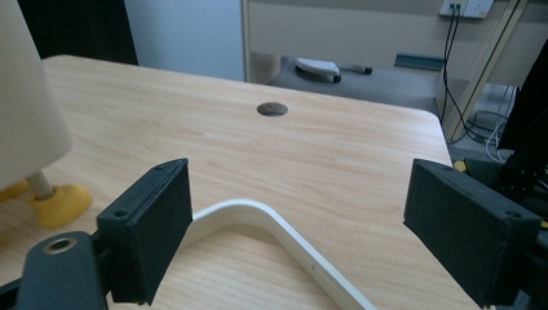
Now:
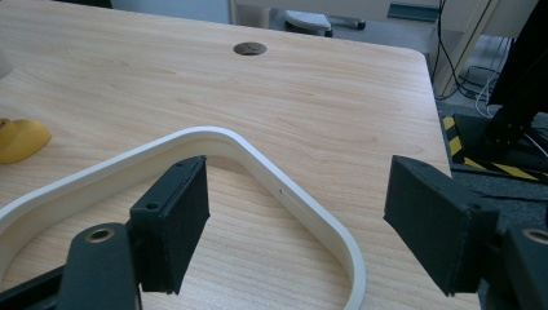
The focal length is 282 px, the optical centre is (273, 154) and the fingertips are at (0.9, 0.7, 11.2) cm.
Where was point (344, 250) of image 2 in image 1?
out of view
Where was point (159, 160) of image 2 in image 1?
[199, 232]
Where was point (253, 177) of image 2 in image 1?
[284, 249]
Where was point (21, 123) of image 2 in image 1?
[68, 188]
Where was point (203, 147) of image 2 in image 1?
[236, 217]
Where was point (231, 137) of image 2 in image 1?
[262, 209]
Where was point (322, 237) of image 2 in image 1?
out of view
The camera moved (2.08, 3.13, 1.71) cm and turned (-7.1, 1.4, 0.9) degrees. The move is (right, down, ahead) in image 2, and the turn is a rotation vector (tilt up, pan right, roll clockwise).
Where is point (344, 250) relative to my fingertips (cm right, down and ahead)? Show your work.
Match in image 1: out of view, so can't triangulate
Depth by eye ~ 15.7 cm
Right of the camera = (x - centre x) * depth / focal length = (344 - 273) * 15.7 / 282 = 4.0 cm
Down from the camera = (y - centre y) * depth / focal length = (250 - 154) * 15.7 / 282 = 5.3 cm
From the fingertips = (right, down, depth) - fingertips = (4.0, 5.3, 15.7) - (0.9, 0.7, 11.2) = (3.1, 4.6, 4.5) cm
Would the fingertips close on that exact spot? no
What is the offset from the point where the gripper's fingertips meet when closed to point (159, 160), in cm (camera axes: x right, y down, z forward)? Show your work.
Match in image 1: (199, 232)
Lens distortion: small
Without the rotation = (199, 232) rotated by (7.1, -1.4, -0.9) degrees = (195, 197)
Disparity in y = 197 - 160 = 37 px
Pixels from centre = 197 - 154 = 43 px
Depth = (focal length * move down - pixels from centre * move ahead) / disparity = (282 * 3.13 - 43 * 1.71) / 37 = (882.66 - 73.53) / 37 = 809.13 / 37 = 21.9 cm
Right of the camera = (x - centre x) * depth / focal length = (159 - 273) * 21.9 / 282 = -8.9 cm
Down from the camera = (y - centre y) * depth / focal length = (160 - 154) * 21.9 / 282 = 0.5 cm
From the fingertips = (right, down, depth) - fingertips = (-8.9, 0.5, 21.9) - (0.9, 0.7, 11.2) = (-9.8, -0.2, 10.7) cm
Would the fingertips close on that exact spot? no
